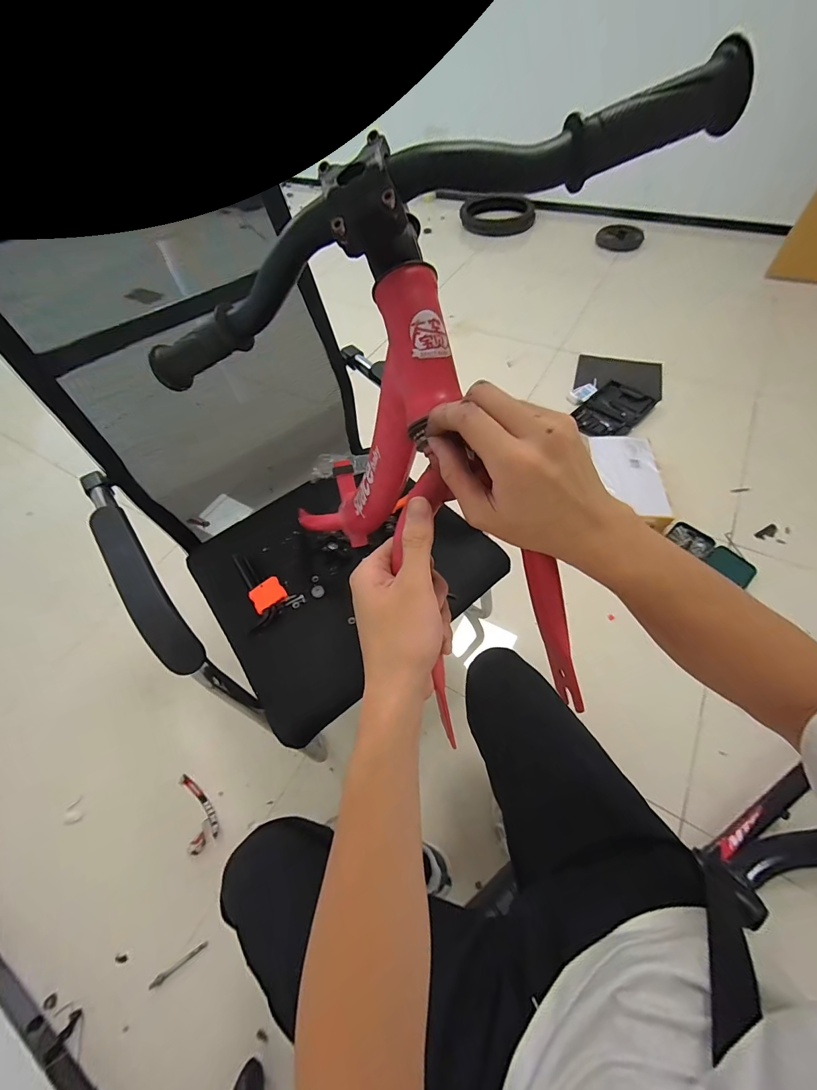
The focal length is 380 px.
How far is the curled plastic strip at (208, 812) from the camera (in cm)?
90.8
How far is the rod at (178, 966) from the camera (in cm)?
76.9
